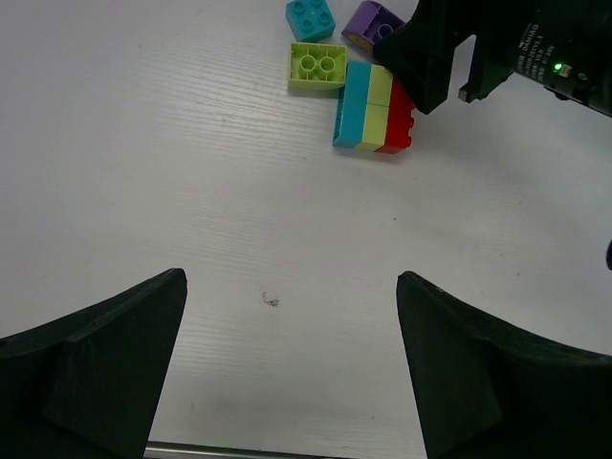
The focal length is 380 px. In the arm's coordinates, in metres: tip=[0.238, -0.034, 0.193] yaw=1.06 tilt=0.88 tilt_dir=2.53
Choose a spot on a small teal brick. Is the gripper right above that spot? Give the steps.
Small teal brick: pixel (354, 95)
Where the gripper would land: (271, 252)
Gap right in the picture ≈ 0.063 m
Gap up in the picture ≈ 0.128 m
Picture right, in the arm's axes = (cos(yaw), sin(yaw)) = (cos(1.06), sin(1.06)) = (0.489, 0.872)
Picture up, in the arm's axes = (-sin(yaw), cos(yaw)) = (-0.872, 0.489)
Move = gap right × picture right + gap up × picture up = 0.063 × (0.489, 0.872) + 0.128 × (-0.872, 0.489) = (-0.081, 0.118) m
Goal = tip + move = (0.238, -0.034) + (-0.081, 0.118) = (0.157, 0.084) m
Length of the move = √((-0.081)² + 0.118²) = 0.143 m
Lined up (within 0.02 m)? 0.143 ≥ 0.02, so no
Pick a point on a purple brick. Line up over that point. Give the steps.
Purple brick: pixel (373, 23)
Where the gripper would land: (271, 252)
Gap right in the picture ≈ 0.082 m
Gap up in the picture ≈ 0.193 m
Picture right, in the arm's axes = (cos(yaw), sin(yaw)) = (cos(1.06), sin(1.06)) = (0.489, 0.872)
Picture up, in the arm's axes = (-sin(yaw), cos(yaw)) = (-0.872, 0.489)
Move = gap right × picture right + gap up × picture up = 0.082 × (0.489, 0.872) + 0.193 × (-0.872, 0.489) = (-0.128, 0.166) m
Goal = tip + move = (0.238, -0.034) + (-0.128, 0.166) = (0.110, 0.132) m
Length of the move = √((-0.128)² + 0.166²) = 0.210 m
Already lined up (within 0.02 m)? 0.210 ≥ 0.02, so no
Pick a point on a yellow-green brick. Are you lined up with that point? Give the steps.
Yellow-green brick: pixel (381, 78)
Where the gripper would land: (271, 252)
Gap right in the picture ≈ 0.086 m
Gap up in the picture ≈ 0.142 m
Picture right, in the arm's axes = (cos(yaw), sin(yaw)) = (cos(1.06), sin(1.06)) = (0.489, 0.872)
Picture up, in the arm's axes = (-sin(yaw), cos(yaw)) = (-0.872, 0.489)
Move = gap right × picture right + gap up × picture up = 0.086 × (0.489, 0.872) + 0.142 × (-0.872, 0.489) = (-0.082, 0.144) m
Goal = tip + move = (0.238, -0.034) + (-0.082, 0.144) = (0.156, 0.110) m
Length of the move = √((-0.082)² + 0.144²) = 0.166 m
Lined up (within 0.02 m)? 0.166 ≥ 0.02, so no
